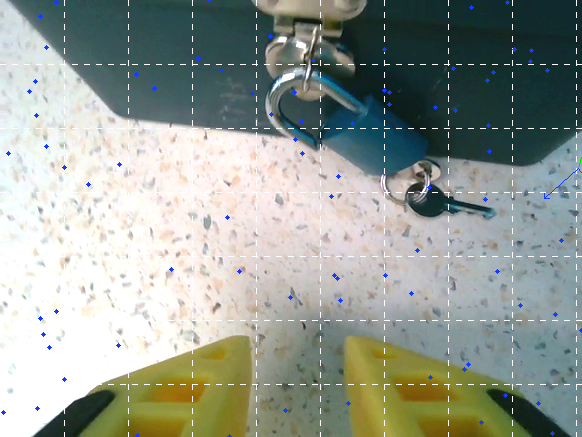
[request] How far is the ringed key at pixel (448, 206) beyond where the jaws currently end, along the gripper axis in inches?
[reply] 1.7
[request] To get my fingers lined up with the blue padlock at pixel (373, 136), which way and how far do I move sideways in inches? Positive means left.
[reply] -0.8
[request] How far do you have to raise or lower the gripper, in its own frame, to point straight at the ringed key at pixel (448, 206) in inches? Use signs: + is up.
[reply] +0.9
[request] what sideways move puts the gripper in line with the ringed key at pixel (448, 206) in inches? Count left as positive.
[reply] -2.0
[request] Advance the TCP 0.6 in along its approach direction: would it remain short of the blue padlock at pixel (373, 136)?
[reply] Yes
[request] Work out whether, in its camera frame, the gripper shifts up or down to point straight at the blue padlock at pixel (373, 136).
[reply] up
